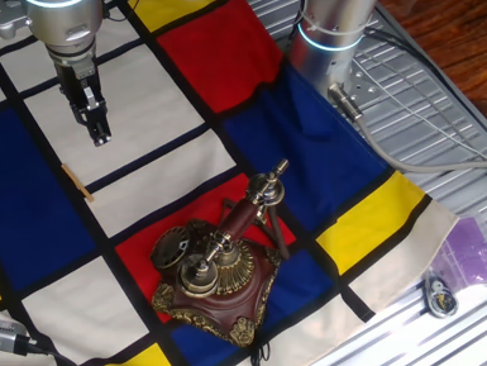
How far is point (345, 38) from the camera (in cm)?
105.7
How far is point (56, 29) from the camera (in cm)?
71.5
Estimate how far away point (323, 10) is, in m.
1.016
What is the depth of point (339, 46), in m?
1.075
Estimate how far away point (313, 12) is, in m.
1.037
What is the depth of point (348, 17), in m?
1.008
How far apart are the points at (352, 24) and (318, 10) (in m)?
0.065
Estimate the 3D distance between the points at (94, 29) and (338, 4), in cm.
46.1
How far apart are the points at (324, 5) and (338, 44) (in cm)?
9.2
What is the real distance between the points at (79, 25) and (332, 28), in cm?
51.2
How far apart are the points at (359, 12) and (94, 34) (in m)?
0.499
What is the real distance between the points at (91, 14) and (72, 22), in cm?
2.8
